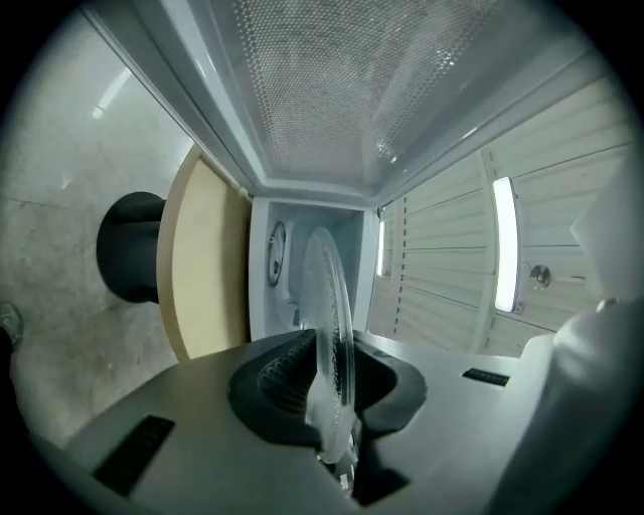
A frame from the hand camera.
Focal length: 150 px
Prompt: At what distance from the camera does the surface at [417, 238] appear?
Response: Around 284.1 centimeters.

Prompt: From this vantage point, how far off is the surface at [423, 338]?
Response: Around 234.0 centimeters.

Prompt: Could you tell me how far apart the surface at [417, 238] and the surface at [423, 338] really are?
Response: Around 197.4 centimeters.

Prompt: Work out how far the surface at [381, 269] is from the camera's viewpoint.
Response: Around 366.9 centimeters.

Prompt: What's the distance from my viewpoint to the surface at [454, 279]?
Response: Around 188.3 centimeters.

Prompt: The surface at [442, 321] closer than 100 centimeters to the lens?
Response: No.

